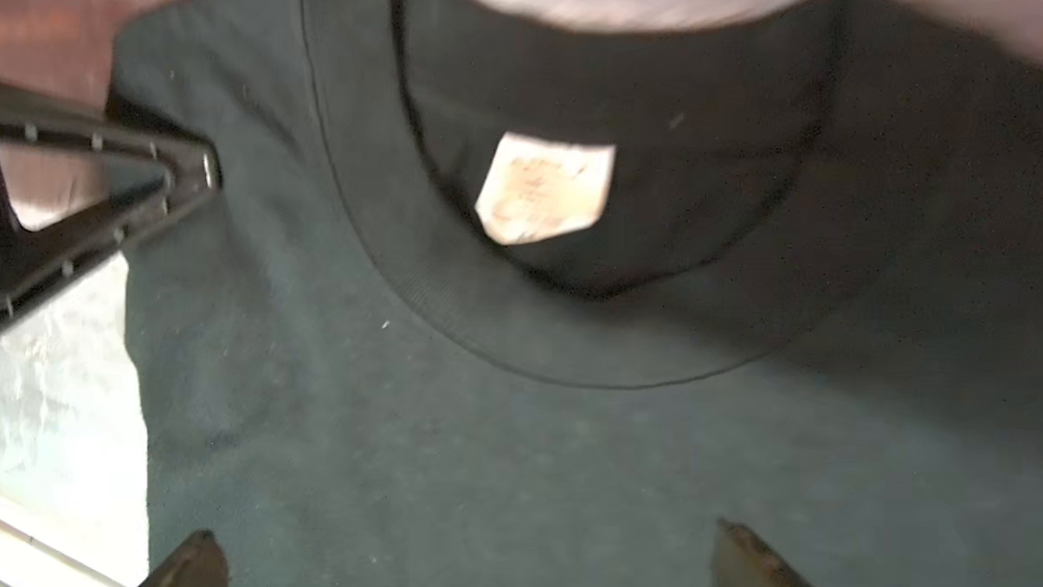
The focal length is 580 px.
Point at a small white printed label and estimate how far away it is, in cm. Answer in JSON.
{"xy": [546, 180], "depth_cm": 16.9}
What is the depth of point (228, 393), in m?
0.21
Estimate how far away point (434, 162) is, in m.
0.18
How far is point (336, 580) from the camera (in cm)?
20.4
